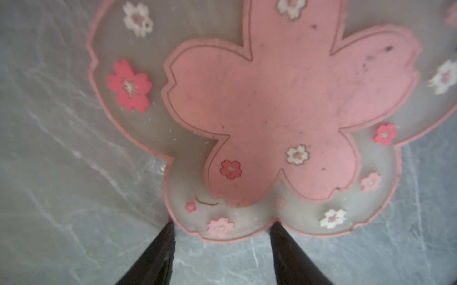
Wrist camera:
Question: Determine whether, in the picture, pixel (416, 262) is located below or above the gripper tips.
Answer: below

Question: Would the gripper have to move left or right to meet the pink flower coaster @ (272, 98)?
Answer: right

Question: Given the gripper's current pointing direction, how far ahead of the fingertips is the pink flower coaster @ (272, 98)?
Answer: 0.5 cm

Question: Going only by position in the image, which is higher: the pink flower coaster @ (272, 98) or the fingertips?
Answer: the pink flower coaster @ (272, 98)

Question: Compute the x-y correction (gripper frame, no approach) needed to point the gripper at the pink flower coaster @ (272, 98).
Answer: 2.1 cm right and 7.2 cm up

